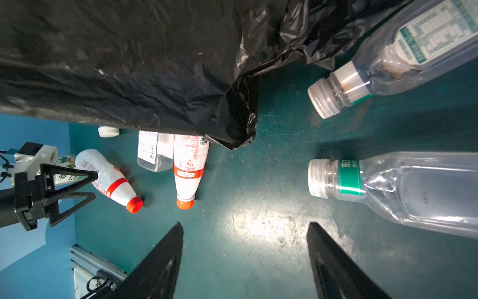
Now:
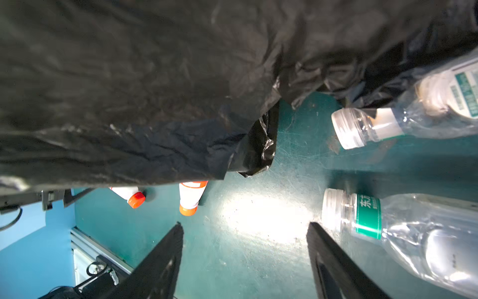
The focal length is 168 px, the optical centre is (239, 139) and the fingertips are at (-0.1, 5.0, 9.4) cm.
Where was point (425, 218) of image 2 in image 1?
[396, 164]
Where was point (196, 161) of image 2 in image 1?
[176, 112]
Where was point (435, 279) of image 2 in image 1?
[413, 220]
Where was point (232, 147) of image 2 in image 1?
[210, 104]
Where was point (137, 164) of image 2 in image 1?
[123, 105]
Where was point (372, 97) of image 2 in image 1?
[326, 49]
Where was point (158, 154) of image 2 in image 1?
[141, 100]
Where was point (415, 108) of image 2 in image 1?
[375, 66]
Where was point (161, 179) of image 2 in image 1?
[144, 121]
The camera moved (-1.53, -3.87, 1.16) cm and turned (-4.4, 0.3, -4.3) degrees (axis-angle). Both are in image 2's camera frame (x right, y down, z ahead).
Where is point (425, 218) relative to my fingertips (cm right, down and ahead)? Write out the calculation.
In image 1: (396, 164)
Lens distortion: small
Without the rotation = (396, 164) rotated by (4.4, -0.3, 4.3) degrees = (391, 162)
Shift in y = 162 − 218 = -56 px
Pixels from centre = 162 − 139 = 23 px
Depth = (focal length × move down − pixels from centre × move ahead) ÷ shift = (168 × (-3.87) − 23 × 1.16) ÷ (-56) = (-650.16 − 26.68) ÷ (-56) = -676.84 ÷ (-56) = 12.1 cm
Right of the camera ≈ 13.4 cm
Down from the camera ≈ 5.4 cm
Offset = (right, down, depth) − fingertips = (13.4, 5.4, 12.1) − (-0.1, 5.0, 9.4) = (13.5, 0.4, 2.7) cm
Between the fingers? no
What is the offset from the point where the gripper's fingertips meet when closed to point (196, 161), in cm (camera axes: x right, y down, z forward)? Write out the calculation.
In image 1: (176, 112)
Lens distortion: small
Without the rotation = (176, 112) rotated by (4.4, -0.3, 4.3) degrees = (177, 94)
Shift in y = 94 − 161 = -67 px
Pixels from centre = 94 − 139 = -45 px
Depth = (focal length × move down − pixels from centre × move ahead) ÷ shift = (168 × (-3.87) − (-45) × 1.16) ÷ (-67) = (-650.16 − (-52.2)) ÷ (-67) = -597.96 ÷ (-67) = 8.9 cm
Right of the camera = (x − centre x) × depth ÷ focal length = (196 − 239) × 8.9 ÷ 168 = -2.3 cm
Down from the camera = (y − centre y) × depth ÷ focal length = (161 − 139) × 8.9 ÷ 168 = 1.2 cm
Offset = (right, down, depth) − fingertips = (-2.3, 1.2, 8.9) − (-0.1, 5.0, 9.4) = (-2.2, -3.8, -0.5) cm
Between the fingers? no
